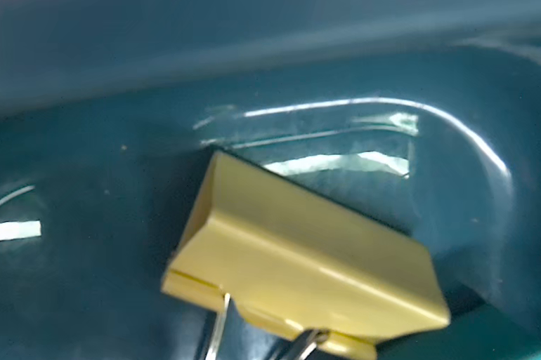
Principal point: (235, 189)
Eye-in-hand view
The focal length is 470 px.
Input: Using the camera axes x right, y up, z forward, what are the x, y, z coordinates of the yellow clip in cm?
Output: (1.5, -1.2, 8.4)
